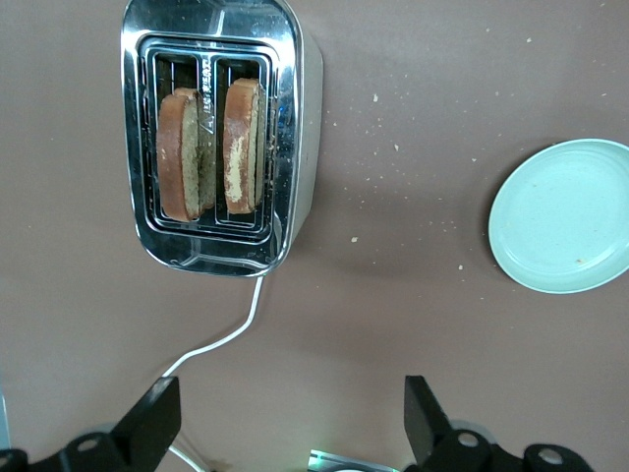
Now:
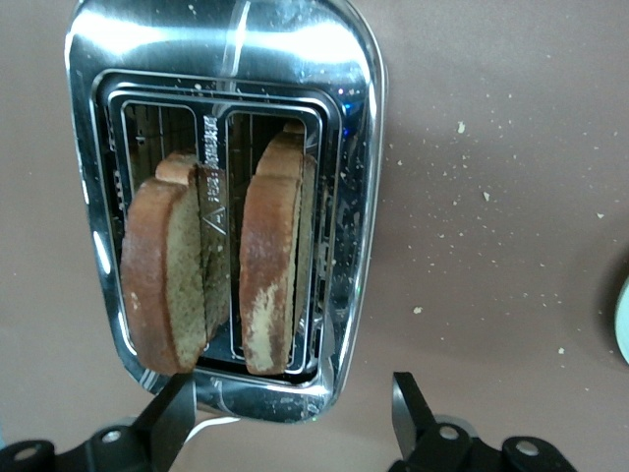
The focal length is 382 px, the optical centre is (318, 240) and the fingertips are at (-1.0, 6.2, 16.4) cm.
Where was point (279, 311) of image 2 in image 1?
[244, 153]
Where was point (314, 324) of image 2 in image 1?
[268, 198]
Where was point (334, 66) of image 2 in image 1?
[274, 30]
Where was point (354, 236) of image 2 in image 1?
[289, 131]
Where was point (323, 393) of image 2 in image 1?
[276, 245]
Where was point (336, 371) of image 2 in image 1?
[283, 229]
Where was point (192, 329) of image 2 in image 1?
[192, 193]
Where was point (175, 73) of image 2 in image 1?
[186, 35]
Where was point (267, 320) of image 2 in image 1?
[238, 158]
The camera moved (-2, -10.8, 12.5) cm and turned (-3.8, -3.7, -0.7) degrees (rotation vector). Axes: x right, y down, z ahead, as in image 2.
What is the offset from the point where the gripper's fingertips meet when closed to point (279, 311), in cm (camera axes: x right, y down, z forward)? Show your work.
Match in image 1: (244, 153)
Lens distortion: small
Without the rotation = (244, 153) rotated by (3.8, 3.7, 0.7) degrees = (269, 126)
Parallax in y = 126 − 311 = -185 px
Pixels from centre = 126 − 240 = -114 px
Depth = (focal length × move down − pixels from centre × move ahead) ÷ parallax = (382 × (-10.8) − (-114) × 12.5) ÷ (-185) = (-4125.6 − (-1425)) ÷ (-185) = -2700.6 ÷ (-185) = 14.6 cm
Right of the camera = (x − centre x) × depth ÷ focal length = (279 − 318) × 14.6 ÷ 382 = -1.5 cm
Down from the camera = (y − centre y) × depth ÷ focal length = (311 − 240) × 14.6 ÷ 382 = 2.7 cm
Offset = (right, down, depth) − fingertips = (-1.5, 2.7, 14.6) − (-1.0, 6.2, 16.4) = (-0.5, -3.5, -1.8) cm
Would the fingertips close on that exact spot? no
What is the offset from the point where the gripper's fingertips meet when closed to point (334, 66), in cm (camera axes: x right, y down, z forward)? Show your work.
Match in image 1: (274, 30)
Lens distortion: small
Without the rotation = (274, 30) rotated by (3.8, 3.7, 0.7) degrees = (300, -3)
Parallax in y = -3 − 66 = -69 px
Pixels from centre = -3 − 240 = -243 px
Depth = (focal length × move down − pixels from centre × move ahead) ÷ parallax = (382 × (-10.8) − (-243) × 12.5) ÷ (-69) = (-4125.6 − (-3037.5)) ÷ (-69) = -1088.1 ÷ (-69) = 15.8 cm
Right of the camera = (x − centre x) × depth ÷ focal length = (334 − 318) × 15.8 ÷ 382 = 0.7 cm
Down from the camera = (y − centre y) × depth ÷ focal length = (66 − 240) × 15.8 ÷ 382 = -7.2 cm
Offset = (right, down, depth) − fingertips = (0.7, -7.2, 15.8) − (-1.0, 6.2, 16.4) = (1.7, -13.4, -0.6) cm
Would the fingertips close on that exact spot? no
